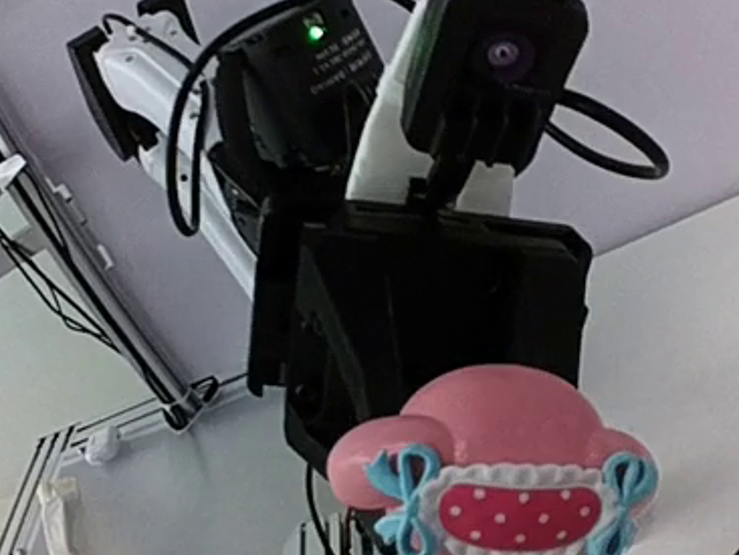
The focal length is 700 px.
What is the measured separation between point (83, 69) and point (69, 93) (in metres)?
0.20

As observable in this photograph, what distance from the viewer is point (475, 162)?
0.619ft

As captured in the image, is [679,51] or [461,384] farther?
[679,51]

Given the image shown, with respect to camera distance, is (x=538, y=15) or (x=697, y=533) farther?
(x=697, y=533)

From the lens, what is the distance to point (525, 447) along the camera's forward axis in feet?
0.34

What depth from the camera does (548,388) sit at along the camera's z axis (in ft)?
0.36

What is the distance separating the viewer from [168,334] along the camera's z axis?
767 millimetres

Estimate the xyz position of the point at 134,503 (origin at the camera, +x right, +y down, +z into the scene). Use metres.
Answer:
(-0.263, 0.250, 0.716)

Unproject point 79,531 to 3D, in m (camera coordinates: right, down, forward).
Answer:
(-0.334, 0.289, 0.713)

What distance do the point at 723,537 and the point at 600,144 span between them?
41.5 centimetres

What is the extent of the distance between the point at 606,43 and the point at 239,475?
56.3 centimetres

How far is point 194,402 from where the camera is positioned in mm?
802

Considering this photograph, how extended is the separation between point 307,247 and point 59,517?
2.290 feet

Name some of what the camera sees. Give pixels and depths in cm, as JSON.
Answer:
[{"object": "toy", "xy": [499, 487], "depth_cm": 10.0}]

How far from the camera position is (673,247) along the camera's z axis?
67.1cm

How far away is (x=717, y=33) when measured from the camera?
615 millimetres

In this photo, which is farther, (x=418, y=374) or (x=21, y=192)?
(x=21, y=192)

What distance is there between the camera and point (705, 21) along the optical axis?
608 millimetres
